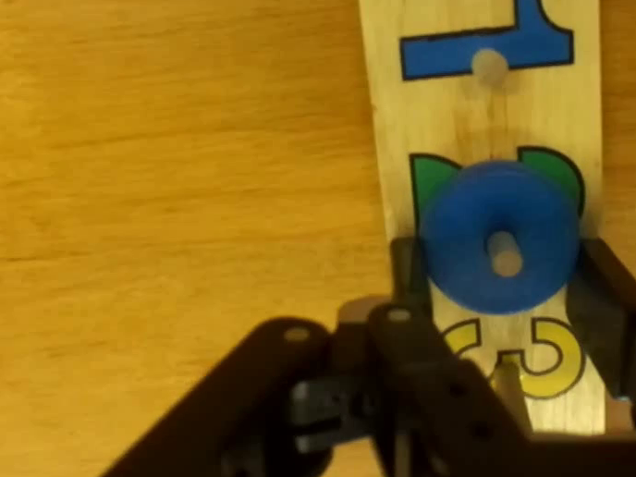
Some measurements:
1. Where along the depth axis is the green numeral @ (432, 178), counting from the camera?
Approx. 167mm.
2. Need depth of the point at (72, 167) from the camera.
Approx. 187mm.
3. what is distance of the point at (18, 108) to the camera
Approx. 183mm.
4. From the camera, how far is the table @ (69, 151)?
Approx. 185mm.
